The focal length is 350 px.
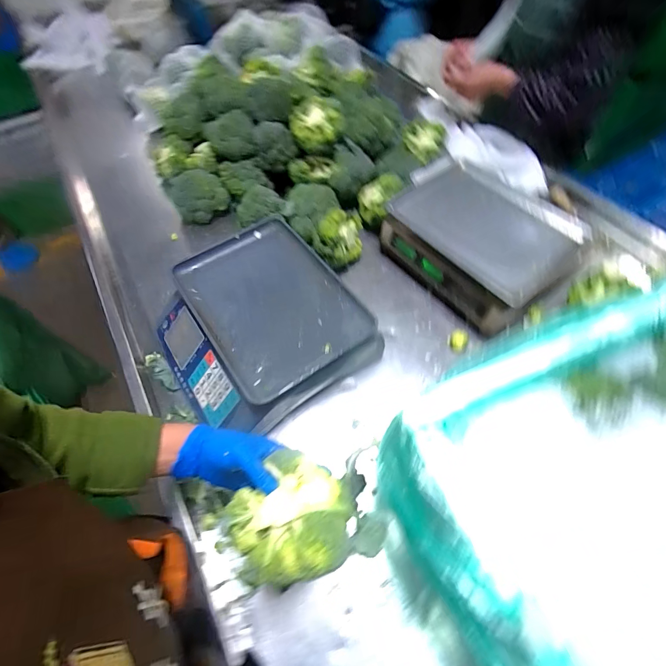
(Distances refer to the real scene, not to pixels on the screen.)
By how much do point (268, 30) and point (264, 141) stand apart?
58.7 centimetres

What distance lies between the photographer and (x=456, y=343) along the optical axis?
68.1cm

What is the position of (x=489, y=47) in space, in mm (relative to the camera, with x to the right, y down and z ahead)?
(406, -739, 904)

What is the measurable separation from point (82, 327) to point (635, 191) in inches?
120.81

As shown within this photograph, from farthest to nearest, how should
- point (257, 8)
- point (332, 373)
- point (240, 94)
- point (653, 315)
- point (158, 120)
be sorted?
point (257, 8) → point (158, 120) → point (240, 94) → point (332, 373) → point (653, 315)

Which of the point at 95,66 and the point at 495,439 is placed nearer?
the point at 495,439

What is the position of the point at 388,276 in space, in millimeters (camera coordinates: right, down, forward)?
(127, -128, 796)

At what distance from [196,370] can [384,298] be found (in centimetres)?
41.1

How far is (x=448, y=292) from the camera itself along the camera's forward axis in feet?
2.32

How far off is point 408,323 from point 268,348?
1.028 feet

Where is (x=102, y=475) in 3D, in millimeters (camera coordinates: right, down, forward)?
(-248, 154, 376)

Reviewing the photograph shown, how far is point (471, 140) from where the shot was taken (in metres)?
0.97

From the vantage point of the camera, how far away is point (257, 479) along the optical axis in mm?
393

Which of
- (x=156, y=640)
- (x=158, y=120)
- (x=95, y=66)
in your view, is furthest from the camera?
(x=95, y=66)

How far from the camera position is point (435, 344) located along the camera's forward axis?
0.70 meters

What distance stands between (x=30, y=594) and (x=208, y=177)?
88.0 cm

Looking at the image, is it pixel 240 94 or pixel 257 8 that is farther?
pixel 257 8

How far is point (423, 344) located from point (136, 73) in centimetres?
138.1

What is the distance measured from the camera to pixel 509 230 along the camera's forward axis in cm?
70.4

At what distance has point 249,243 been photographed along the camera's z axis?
686 mm

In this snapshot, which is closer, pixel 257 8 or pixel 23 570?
pixel 23 570

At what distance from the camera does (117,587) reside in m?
0.27

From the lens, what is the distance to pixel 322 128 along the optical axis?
32.45 inches
